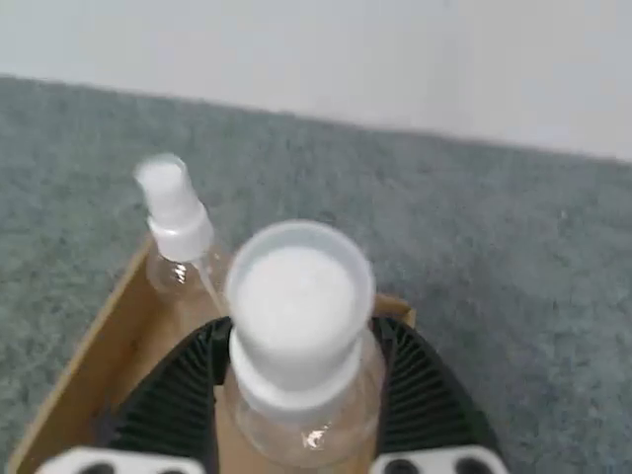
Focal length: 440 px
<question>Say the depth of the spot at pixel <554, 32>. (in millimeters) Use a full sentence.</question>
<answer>Relative to the camera, the spot at pixel <554, 32> sits at a depth of 311mm.</answer>
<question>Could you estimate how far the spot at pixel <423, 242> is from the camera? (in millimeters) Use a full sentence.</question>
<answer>In this image, the depth of the spot at pixel <423, 242> is roughly 334mm.</answer>
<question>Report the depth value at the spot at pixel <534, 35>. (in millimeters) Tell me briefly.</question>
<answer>The spot at pixel <534, 35> sits 315mm from the camera.</answer>
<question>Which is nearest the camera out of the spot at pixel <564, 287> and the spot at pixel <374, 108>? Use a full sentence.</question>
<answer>Of the spot at pixel <374, 108> and the spot at pixel <564, 287>, the one nearer the lens is the spot at pixel <564, 287>.</answer>
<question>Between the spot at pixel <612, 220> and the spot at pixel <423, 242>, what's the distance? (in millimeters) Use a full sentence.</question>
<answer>The distance of the spot at pixel <612, 220> from the spot at pixel <423, 242> is about 164mm.</answer>
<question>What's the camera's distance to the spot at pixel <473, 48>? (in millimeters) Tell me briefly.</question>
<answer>The depth at the spot at pixel <473, 48> is 328mm.</answer>
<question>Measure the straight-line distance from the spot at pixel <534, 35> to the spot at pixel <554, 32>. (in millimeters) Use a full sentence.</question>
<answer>From the spot at pixel <534, 35> to the spot at pixel <554, 32> it is 13mm.</answer>
